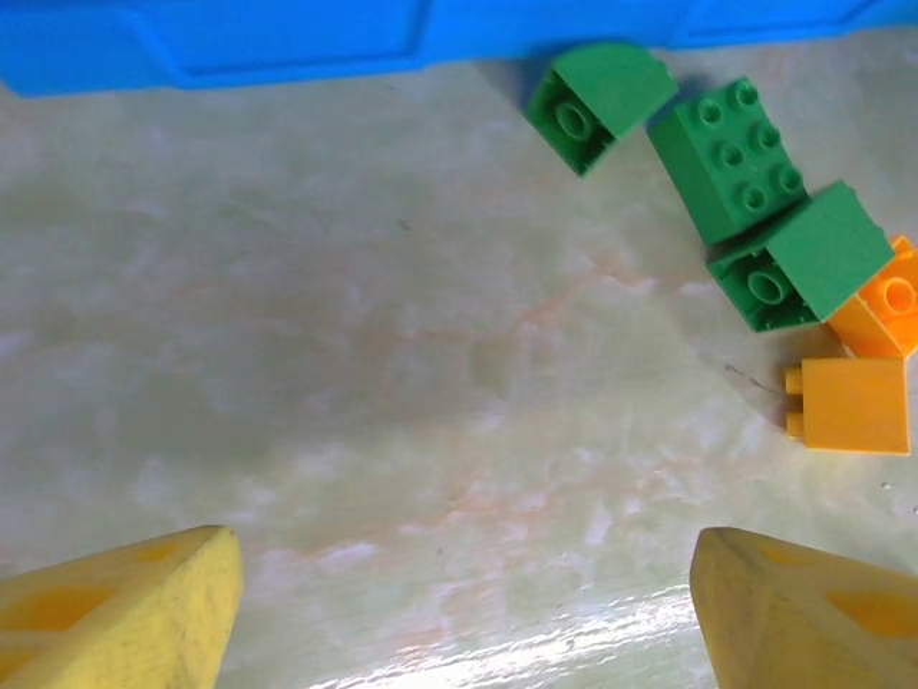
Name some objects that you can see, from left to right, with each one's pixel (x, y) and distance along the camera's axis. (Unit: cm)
green toy block: [591, 96]; 17.1 cm
green toy block: [727, 162]; 19.0 cm
green toy block: [802, 267]; 17.7 cm
orange toy block: [858, 405]; 18.6 cm
orange toy block: [881, 319]; 19.6 cm

